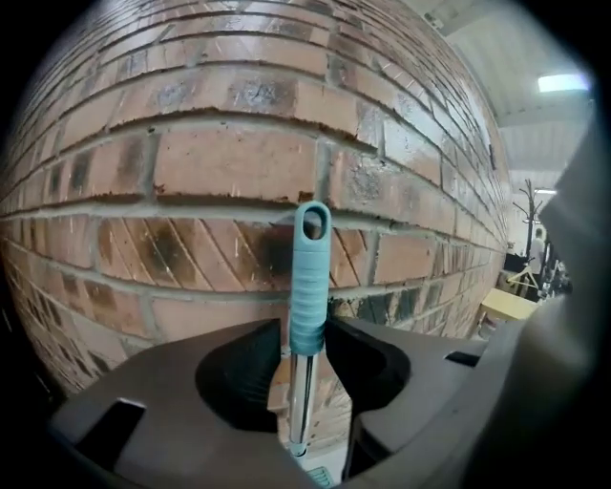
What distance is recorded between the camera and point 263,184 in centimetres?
8.5

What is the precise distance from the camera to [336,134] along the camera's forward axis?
94mm

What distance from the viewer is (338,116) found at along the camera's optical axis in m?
0.092

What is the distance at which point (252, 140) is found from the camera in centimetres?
7.8

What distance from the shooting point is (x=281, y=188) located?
0.292ft

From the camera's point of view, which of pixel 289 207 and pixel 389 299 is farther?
pixel 389 299

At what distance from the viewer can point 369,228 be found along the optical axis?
11.5 centimetres

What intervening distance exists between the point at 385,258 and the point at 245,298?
12.4cm

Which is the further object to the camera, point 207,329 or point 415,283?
point 415,283

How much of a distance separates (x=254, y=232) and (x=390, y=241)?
11.9 centimetres

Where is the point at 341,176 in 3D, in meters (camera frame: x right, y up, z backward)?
(0.025, 0.051, -0.100)

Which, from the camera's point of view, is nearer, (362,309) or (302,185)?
(302,185)

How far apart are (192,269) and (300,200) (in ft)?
0.280

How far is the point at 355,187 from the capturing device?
10.5cm

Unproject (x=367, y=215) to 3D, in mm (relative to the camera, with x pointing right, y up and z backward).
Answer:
(49, 24, -113)

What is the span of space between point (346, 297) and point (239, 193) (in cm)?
11.5

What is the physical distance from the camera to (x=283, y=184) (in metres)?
0.089

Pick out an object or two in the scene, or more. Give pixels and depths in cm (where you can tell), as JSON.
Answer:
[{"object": "teal grip", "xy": [310, 271], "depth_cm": 8.7}, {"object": "steel shaft", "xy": [300, 402]}]
